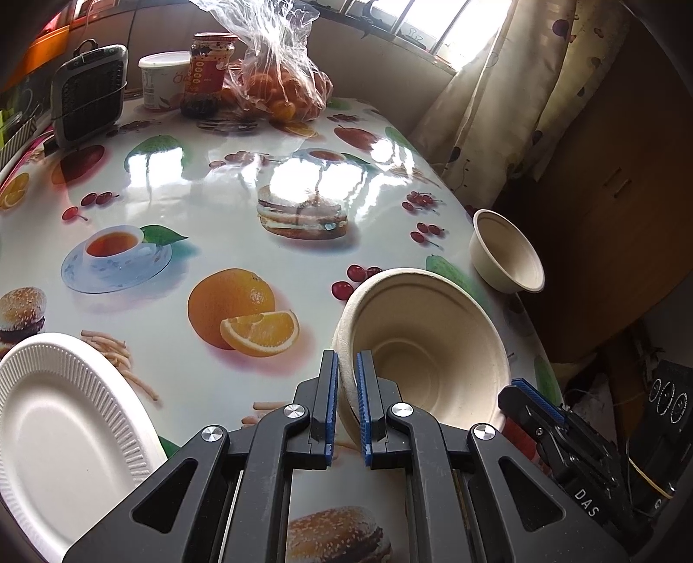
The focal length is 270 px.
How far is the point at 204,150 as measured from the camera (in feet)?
0.83

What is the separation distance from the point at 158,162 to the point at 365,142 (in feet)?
1.09

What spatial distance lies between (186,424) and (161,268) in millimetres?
115

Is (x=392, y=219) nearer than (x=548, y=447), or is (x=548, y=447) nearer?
(x=548, y=447)

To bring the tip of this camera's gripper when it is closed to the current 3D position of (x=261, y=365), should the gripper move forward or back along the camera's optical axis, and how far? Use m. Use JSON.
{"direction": "forward", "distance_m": 0.034}

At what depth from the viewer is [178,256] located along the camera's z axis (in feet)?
0.58

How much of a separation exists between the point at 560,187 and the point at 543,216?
0.449ft

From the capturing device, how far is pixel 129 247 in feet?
0.53

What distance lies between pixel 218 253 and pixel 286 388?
11.7 centimetres

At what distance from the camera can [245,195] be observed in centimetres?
23.8

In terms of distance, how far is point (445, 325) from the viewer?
0.610ft

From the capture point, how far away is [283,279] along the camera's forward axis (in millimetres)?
206

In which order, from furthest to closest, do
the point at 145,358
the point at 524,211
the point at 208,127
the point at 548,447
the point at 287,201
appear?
the point at 524,211
the point at 208,127
the point at 287,201
the point at 145,358
the point at 548,447

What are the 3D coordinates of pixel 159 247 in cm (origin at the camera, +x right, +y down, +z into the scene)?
(-14.9, -3.5, 17.4)

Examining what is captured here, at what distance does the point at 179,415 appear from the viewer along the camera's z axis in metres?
0.12

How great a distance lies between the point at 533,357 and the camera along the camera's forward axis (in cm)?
27.8

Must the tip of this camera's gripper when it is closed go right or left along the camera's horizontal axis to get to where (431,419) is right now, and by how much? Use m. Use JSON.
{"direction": "right", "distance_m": 0.027}

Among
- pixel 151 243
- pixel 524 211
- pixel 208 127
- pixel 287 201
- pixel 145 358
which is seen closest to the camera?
pixel 145 358

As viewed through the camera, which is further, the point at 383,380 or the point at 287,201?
the point at 287,201

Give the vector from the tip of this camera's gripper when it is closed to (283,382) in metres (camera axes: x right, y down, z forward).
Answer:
(-0.040, 0.025, 0.034)

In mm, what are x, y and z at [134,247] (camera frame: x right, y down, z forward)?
(-170, -35, 164)

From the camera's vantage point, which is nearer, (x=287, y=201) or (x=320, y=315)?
(x=320, y=315)

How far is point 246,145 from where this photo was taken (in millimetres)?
285

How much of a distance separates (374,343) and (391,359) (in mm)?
21

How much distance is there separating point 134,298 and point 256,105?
327 millimetres

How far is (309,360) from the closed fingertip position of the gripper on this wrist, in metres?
0.06

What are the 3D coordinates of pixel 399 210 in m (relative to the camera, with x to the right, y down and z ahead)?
(0.070, -0.102, 0.326)
